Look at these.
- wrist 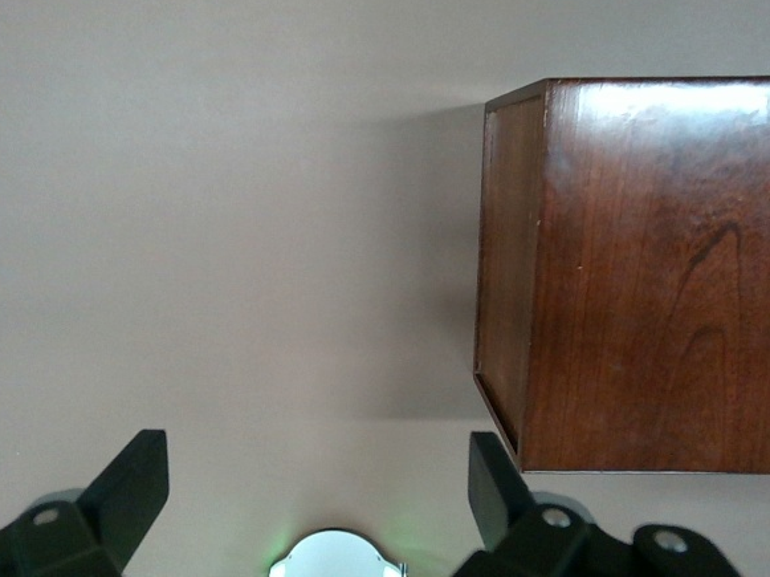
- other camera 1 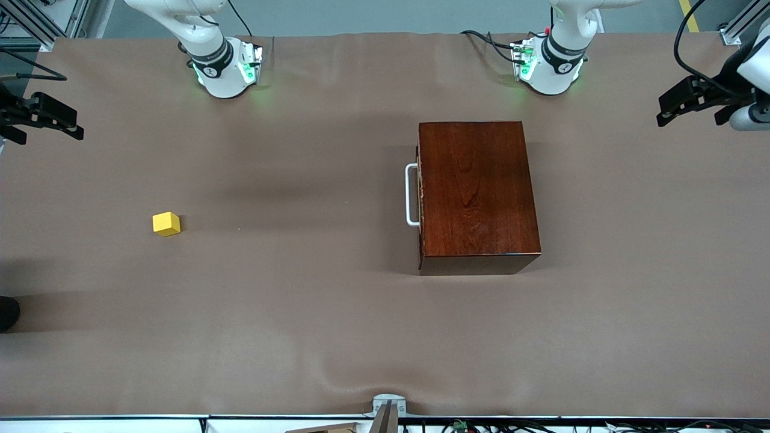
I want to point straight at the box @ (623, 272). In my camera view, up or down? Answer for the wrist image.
up
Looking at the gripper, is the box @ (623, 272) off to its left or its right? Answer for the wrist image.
right
